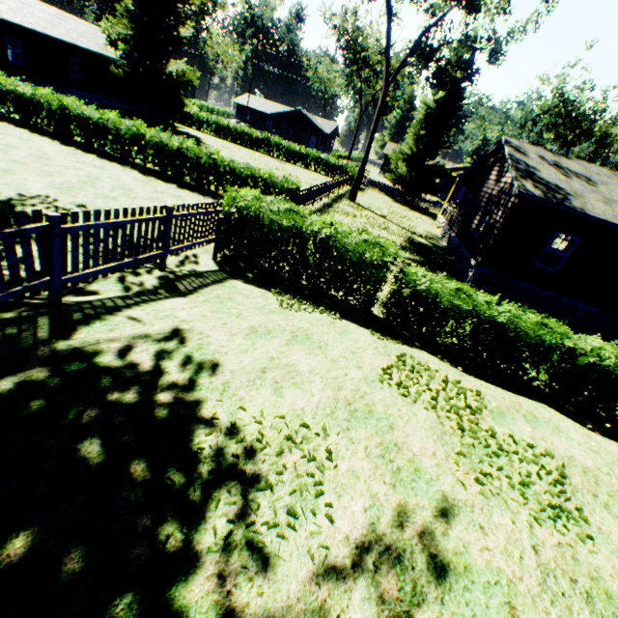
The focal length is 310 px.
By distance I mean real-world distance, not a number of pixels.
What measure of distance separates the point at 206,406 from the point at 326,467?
1473 millimetres

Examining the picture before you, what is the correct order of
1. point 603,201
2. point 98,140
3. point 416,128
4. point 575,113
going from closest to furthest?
point 603,201 < point 98,140 < point 416,128 < point 575,113

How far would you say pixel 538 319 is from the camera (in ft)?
25.9

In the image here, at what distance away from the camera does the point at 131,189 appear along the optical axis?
12.8 metres

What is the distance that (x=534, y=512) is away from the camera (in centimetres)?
316

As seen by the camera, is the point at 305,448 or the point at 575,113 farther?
the point at 575,113

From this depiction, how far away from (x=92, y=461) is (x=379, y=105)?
27717mm

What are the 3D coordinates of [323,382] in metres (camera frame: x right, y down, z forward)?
(0.21, 1.04, 4.34)

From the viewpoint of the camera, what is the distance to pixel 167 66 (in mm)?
31766

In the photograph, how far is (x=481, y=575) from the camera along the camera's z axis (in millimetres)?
2451

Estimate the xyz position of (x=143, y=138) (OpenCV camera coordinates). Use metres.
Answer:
(-8.41, -8.66, 15.70)

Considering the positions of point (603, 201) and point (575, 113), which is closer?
point (603, 201)

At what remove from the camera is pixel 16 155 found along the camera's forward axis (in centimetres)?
1226

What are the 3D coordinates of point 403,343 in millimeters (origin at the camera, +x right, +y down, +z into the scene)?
(2397, 873, 7867)

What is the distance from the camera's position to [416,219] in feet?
94.3

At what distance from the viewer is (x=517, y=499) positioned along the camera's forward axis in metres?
3.24

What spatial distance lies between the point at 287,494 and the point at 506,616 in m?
1.78

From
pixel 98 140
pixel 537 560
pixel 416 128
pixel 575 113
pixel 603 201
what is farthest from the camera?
pixel 575 113

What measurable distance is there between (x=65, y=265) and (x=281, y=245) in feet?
16.6

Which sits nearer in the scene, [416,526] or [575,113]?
[416,526]

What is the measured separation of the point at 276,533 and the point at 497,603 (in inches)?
67.3

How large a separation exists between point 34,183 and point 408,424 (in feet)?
44.7

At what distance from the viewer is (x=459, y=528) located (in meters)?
2.79
